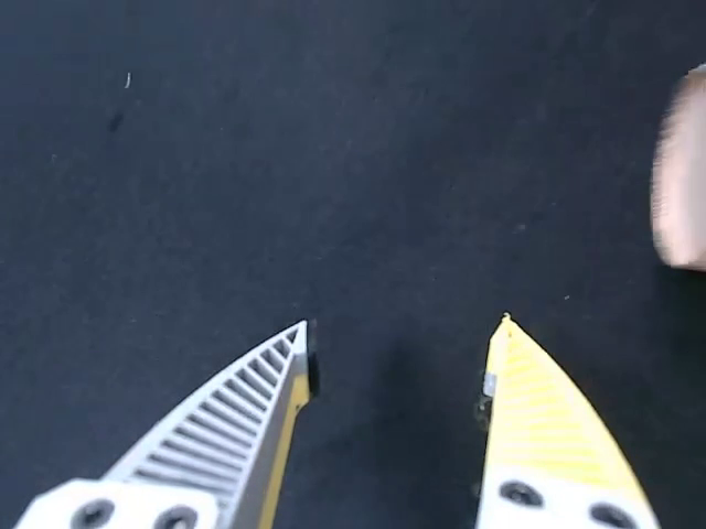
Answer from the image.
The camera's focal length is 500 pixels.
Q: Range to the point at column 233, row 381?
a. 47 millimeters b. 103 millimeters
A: b
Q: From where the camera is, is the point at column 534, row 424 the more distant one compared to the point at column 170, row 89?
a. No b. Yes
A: a
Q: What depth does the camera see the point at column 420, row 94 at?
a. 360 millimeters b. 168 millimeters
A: b
